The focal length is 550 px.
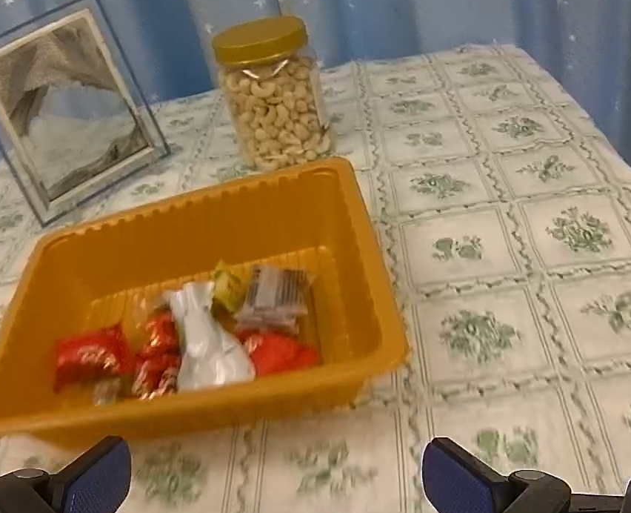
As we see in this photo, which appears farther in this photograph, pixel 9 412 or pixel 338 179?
pixel 338 179

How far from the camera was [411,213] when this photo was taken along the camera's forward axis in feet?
1.50

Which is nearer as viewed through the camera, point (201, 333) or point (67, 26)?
point (201, 333)

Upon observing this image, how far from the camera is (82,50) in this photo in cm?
54.5

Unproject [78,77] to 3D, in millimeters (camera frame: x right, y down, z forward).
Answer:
(-255, -202, 549)

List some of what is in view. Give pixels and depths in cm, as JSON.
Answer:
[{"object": "bench", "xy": [538, 260], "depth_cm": 38.8}, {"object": "orange tray", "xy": [375, 275], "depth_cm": 32.0}, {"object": "cashew jar", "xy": [275, 101], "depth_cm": 51.5}, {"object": "silver pouch", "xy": [205, 345], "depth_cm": 35.2}, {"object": "small yellow-green packet", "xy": [229, 286], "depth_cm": 40.1}]

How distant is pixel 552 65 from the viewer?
2.741 feet

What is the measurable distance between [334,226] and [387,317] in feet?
0.50

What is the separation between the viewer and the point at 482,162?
0.50 metres

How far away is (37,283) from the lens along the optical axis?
15.74 inches

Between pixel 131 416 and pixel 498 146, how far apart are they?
1.352ft

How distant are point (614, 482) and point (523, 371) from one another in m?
0.09

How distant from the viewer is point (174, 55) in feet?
2.64

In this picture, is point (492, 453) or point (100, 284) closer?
point (492, 453)

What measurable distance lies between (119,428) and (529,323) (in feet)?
0.88

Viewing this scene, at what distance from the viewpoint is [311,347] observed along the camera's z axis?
0.35 m

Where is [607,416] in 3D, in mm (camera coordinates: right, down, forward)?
(171, 87, 280)

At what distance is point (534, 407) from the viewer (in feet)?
0.98
